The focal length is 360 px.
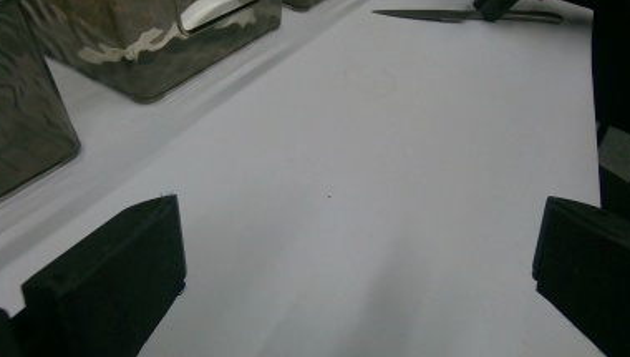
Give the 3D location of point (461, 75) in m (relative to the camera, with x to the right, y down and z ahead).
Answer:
(0.120, -0.084, 0.291)

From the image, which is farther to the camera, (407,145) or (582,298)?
(407,145)

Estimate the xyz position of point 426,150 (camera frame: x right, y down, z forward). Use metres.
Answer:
(0.069, -0.017, 0.221)

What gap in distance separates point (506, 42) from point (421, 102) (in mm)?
165

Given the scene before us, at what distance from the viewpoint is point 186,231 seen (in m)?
0.162

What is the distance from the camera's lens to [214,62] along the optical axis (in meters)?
0.249

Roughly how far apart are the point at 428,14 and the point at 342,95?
181 mm

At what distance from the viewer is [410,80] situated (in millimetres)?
275

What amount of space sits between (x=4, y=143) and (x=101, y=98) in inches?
2.85

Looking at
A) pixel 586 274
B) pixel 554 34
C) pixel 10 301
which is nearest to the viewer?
pixel 586 274

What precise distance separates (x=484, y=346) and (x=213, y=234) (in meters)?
0.124

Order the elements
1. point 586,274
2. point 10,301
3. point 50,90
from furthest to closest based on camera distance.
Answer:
point 50,90
point 10,301
point 586,274

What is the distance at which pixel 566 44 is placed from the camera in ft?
1.204

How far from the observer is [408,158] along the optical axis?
21.3cm

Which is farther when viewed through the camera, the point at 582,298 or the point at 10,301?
the point at 10,301

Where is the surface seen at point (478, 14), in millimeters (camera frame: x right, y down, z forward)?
(173, -174, 375)

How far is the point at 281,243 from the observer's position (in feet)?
0.536

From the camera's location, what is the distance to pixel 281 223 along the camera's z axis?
17.0 centimetres

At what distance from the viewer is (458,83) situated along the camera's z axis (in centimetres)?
28.0

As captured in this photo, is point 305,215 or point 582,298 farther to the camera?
point 305,215

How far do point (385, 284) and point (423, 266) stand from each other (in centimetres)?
2.2

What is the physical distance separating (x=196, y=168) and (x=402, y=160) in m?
0.115

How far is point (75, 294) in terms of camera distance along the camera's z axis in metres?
0.056
